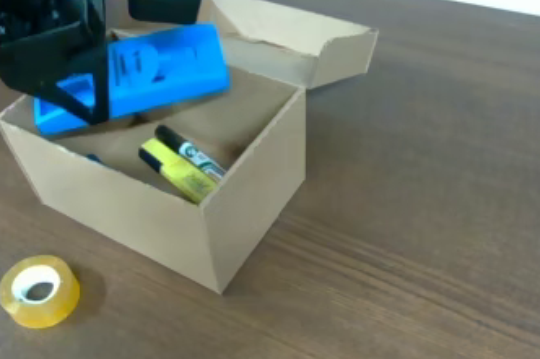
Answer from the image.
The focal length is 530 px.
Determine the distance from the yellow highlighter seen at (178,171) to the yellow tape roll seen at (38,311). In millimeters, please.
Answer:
163 mm
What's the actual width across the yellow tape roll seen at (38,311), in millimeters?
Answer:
52 mm
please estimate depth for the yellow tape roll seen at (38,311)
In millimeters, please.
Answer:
381 mm
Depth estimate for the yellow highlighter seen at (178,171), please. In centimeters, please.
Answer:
46.7 cm
